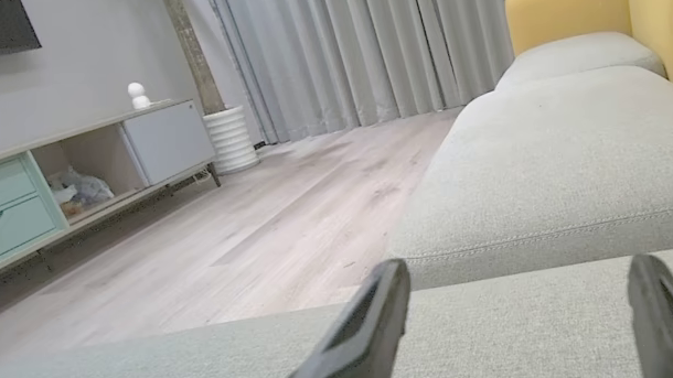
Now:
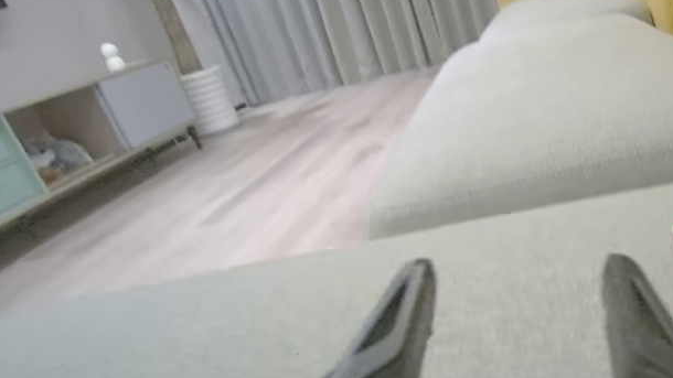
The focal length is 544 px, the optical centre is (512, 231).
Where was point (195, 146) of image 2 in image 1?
[214, 183]
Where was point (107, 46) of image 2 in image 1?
[134, 86]
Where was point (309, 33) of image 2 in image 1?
[330, 76]
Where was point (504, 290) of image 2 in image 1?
[522, 360]
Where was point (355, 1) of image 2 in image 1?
[375, 47]
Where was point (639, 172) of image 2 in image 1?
[654, 230]
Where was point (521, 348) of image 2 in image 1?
out of view
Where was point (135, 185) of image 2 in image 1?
[153, 221]
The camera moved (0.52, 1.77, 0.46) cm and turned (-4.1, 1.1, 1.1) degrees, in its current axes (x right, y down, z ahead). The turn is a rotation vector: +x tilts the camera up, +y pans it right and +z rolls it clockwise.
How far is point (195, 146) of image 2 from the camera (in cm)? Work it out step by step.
In image 1: (214, 183)
Lens distortion: small
Corrected for the turn = (214, 183) rotated by (4.1, -1.1, -1.1) degrees = (196, 149)
Parallax in y = 149 - 146 = 3 px, too small to triangulate
Estimated depth ≈ 293.5 cm
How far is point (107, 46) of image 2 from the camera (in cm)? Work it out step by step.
In image 1: (134, 86)
Lens distortion: too large to triangulate
Estimated depth ≈ 263.4 cm
